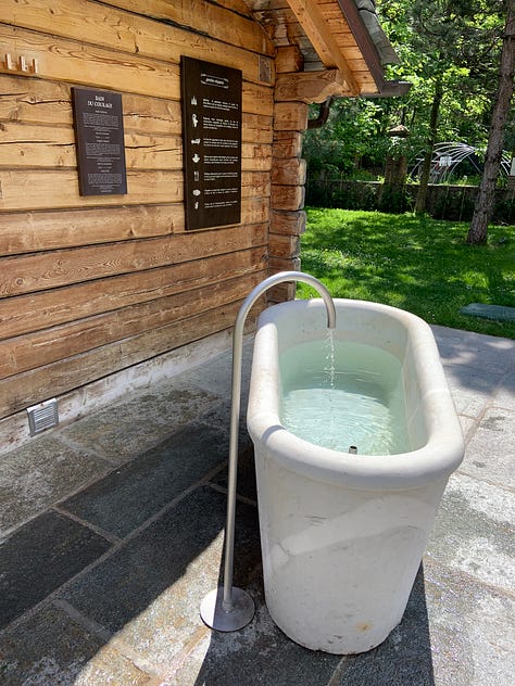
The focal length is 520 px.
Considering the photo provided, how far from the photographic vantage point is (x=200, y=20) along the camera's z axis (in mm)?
3414

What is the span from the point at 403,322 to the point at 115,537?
6.04 ft

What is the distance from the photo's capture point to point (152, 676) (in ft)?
5.36

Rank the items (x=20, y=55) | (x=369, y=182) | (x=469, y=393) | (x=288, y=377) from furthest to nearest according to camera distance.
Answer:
1. (x=369, y=182)
2. (x=469, y=393)
3. (x=288, y=377)
4. (x=20, y=55)

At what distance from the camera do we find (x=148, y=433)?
3072mm

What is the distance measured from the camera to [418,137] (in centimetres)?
1248

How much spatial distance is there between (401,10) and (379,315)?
10279mm

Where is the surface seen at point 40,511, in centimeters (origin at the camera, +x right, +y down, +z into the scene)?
(-98, 76, 237)

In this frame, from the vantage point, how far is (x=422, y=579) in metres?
2.07

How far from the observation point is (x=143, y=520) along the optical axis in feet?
7.66

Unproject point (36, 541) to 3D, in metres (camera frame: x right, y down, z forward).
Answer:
(-0.92, 0.82, 2.18)

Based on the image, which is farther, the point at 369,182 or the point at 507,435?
the point at 369,182

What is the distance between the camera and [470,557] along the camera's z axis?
2199 mm

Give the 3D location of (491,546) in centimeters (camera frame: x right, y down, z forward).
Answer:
(101, 88, 227)

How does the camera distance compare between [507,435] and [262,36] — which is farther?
[262,36]

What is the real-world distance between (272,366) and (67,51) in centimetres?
192

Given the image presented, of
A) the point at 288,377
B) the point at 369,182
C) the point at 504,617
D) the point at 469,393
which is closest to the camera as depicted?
the point at 504,617

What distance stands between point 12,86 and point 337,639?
2.66m

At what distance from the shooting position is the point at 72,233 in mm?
2875

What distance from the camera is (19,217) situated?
258 cm

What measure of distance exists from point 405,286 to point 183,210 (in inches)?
148

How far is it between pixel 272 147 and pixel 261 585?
358cm

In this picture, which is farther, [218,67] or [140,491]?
[218,67]
